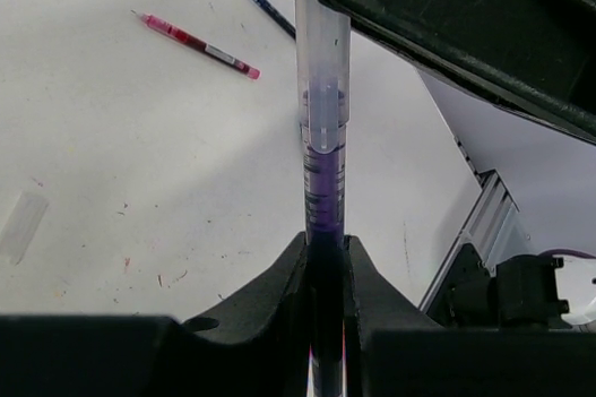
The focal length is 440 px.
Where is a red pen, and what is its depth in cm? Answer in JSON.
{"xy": [154, 23], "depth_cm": 37.9}
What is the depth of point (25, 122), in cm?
29.5
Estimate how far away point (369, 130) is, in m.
0.56
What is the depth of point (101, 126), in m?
0.33
